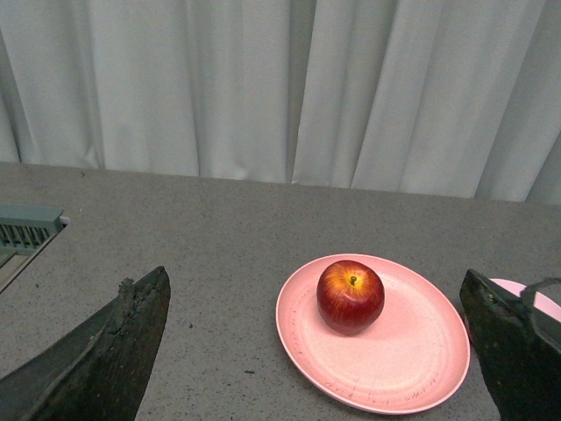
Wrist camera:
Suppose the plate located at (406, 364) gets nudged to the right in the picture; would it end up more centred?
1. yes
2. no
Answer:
2. no
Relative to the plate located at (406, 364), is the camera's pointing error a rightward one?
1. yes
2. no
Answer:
2. no
